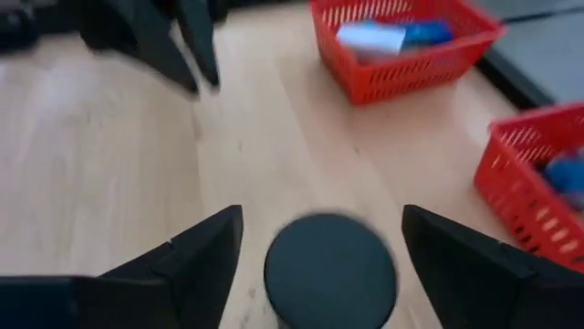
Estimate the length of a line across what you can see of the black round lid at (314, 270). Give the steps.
Physical size: about 4.0 cm
Edges: (264, 270), (396, 270)
Size in pixels = 396 - 264 = 132 px
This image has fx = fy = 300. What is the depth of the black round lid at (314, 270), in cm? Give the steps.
Depth = focal length * physical size / size in pixels = 300 * 4.0 / 132 = 9.1 cm
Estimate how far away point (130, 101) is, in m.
0.273
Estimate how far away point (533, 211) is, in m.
0.178
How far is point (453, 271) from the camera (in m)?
0.078
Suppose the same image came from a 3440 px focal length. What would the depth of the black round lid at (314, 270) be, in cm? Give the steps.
Depth = focal length * physical size / size in pixels = 3440 * 4.0 / 132 = 104.2 cm
